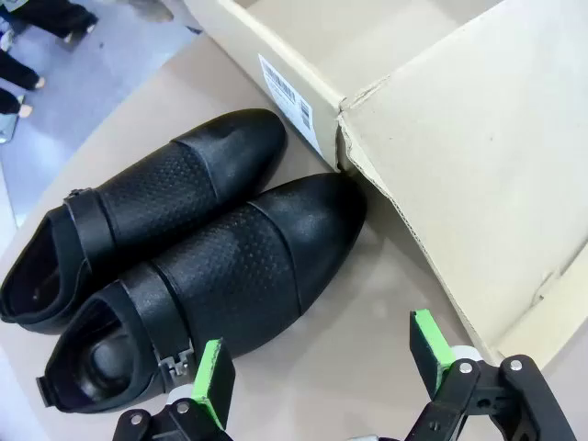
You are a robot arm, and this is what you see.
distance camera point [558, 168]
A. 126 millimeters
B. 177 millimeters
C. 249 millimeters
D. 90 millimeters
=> B
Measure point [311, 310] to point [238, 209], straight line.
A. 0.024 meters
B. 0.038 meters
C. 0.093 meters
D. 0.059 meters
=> C
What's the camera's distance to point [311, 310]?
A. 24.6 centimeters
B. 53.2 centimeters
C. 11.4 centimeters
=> A
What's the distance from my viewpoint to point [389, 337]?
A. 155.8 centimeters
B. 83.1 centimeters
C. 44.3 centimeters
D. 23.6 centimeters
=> D
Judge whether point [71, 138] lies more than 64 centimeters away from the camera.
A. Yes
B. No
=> A
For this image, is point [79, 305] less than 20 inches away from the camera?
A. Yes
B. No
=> A
